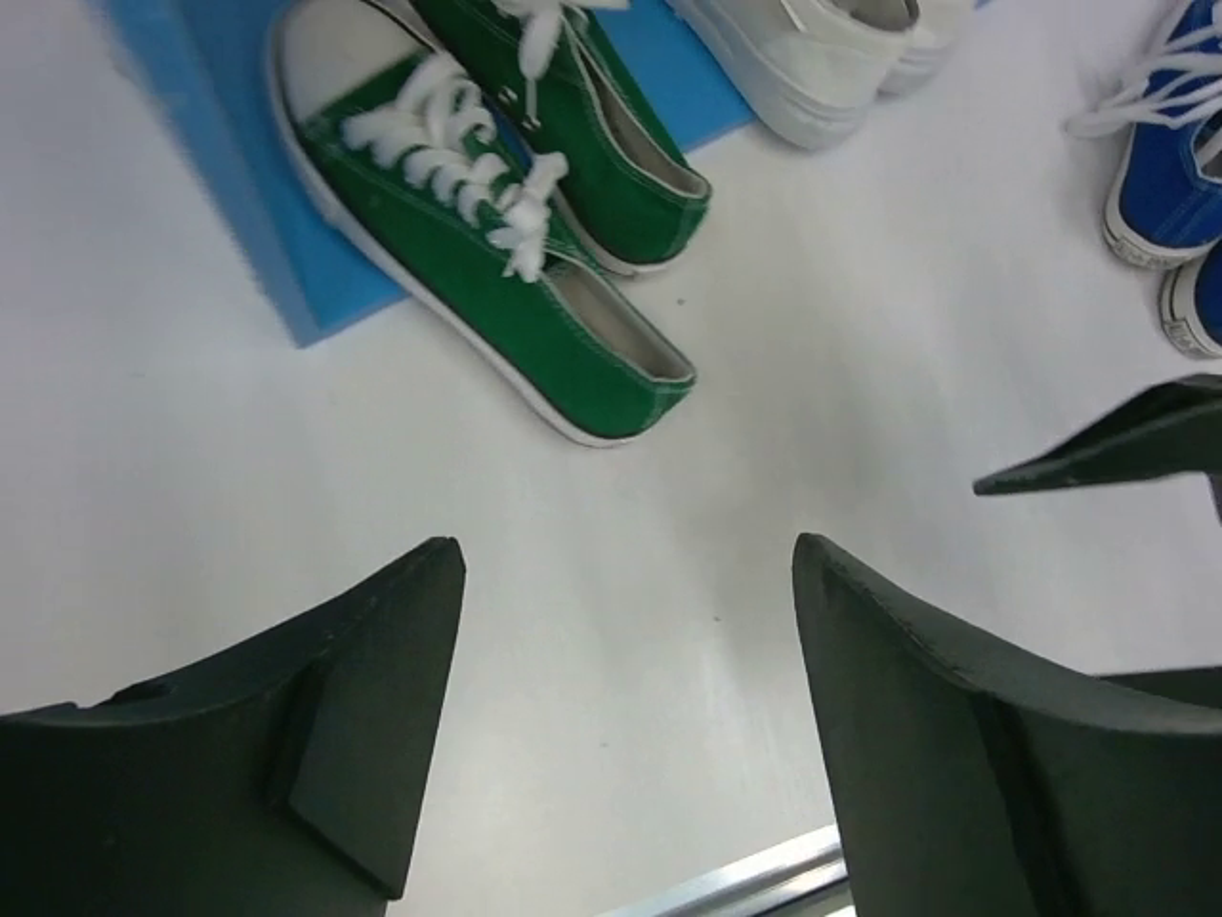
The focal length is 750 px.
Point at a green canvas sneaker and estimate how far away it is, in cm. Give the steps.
Pixel: (388, 128)
Edge pixels: (275, 34), (678, 400)
Apparent span = sqrt((678 - 275)**2 + (400 - 34)**2) = 544 px
Real span ~ 23.6 cm
Depth = focal length * real span / apparent span = 750 * 23.6 / 544 = 32.5 cm
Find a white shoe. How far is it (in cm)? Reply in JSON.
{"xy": [812, 62], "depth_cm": 39.3}
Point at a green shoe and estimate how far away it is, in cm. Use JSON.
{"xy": [541, 56], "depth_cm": 32.0}
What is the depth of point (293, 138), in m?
0.33
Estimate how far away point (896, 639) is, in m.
0.09
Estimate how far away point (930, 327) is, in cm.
45.4
